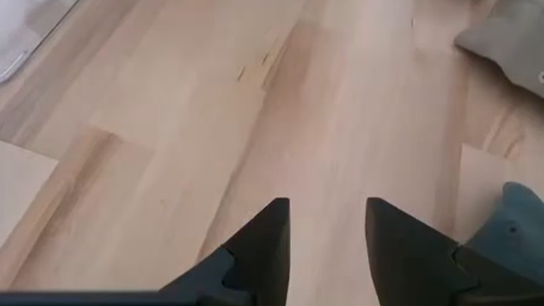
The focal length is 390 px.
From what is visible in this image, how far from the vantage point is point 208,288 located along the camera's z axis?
61mm

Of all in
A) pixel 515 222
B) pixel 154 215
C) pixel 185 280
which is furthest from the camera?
pixel 154 215

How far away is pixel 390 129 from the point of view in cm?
26.4

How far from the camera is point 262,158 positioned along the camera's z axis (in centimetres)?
24.3

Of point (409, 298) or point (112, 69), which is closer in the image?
point (409, 298)

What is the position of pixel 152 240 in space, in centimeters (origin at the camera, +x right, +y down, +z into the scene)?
(-6.4, 4.8, 21.4)

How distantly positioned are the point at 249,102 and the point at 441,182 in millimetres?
139

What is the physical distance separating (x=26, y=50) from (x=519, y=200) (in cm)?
31.3

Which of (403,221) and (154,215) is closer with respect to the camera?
(403,221)

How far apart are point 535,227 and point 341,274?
10.5 cm

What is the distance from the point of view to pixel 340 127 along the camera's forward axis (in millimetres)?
260

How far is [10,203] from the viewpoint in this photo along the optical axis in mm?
214

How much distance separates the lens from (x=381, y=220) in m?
0.088

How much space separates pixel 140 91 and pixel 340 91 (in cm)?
13.4

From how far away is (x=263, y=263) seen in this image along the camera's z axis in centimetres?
6.9

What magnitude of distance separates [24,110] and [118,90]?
0.178 feet

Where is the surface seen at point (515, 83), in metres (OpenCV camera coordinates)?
(0.181, -0.052, 0.275)

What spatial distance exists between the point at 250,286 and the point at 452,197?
22.1 cm

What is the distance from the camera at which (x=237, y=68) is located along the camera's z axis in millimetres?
271

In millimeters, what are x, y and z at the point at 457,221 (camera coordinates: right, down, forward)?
(118, 44, 240)

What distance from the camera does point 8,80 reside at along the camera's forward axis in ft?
0.806

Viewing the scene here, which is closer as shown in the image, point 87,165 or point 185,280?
point 185,280

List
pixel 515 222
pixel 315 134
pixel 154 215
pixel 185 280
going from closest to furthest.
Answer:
1. pixel 185 280
2. pixel 515 222
3. pixel 154 215
4. pixel 315 134
